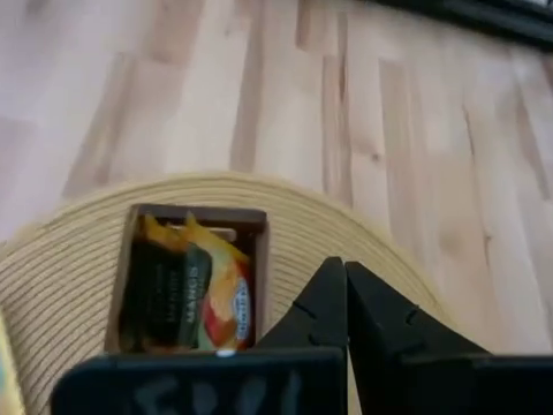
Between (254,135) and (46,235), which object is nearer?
(46,235)

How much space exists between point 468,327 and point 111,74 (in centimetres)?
33.6

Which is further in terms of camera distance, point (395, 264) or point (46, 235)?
point (395, 264)

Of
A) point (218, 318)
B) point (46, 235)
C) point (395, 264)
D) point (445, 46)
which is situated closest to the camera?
point (218, 318)

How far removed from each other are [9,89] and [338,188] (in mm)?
247

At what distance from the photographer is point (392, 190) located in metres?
0.307

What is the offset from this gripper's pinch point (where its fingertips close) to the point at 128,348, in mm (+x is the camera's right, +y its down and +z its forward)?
(-81, 37, 49)

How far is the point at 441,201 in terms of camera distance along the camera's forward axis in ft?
1.024

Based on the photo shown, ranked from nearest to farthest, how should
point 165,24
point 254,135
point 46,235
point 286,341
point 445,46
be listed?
point 286,341 → point 46,235 → point 254,135 → point 165,24 → point 445,46

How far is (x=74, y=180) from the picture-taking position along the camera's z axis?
262mm

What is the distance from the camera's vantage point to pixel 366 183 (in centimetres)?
30.5

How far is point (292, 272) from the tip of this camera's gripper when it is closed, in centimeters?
15.4

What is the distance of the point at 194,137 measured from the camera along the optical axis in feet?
0.962

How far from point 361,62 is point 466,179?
0.501 ft

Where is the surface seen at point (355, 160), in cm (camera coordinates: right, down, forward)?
(6.7, -4.0, 31.3)

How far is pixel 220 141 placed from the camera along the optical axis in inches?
11.67

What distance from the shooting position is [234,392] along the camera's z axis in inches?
1.46

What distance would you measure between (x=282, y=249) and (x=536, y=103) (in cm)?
35.1

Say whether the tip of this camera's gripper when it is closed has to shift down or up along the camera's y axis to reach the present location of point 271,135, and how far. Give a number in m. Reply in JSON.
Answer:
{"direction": "up", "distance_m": 0.079}

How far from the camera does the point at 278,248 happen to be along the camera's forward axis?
0.266 metres

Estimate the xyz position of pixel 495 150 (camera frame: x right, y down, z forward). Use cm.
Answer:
(21.9, -5.7, 35.1)

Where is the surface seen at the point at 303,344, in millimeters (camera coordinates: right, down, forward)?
(5, 22, 61)

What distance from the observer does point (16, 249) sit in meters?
0.236

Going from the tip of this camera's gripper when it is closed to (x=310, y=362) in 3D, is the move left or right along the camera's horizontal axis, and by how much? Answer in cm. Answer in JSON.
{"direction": "left", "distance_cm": 1.8}

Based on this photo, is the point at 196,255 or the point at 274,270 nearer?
the point at 196,255

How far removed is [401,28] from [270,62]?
0.556 ft

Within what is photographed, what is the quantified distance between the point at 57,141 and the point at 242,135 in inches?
5.04
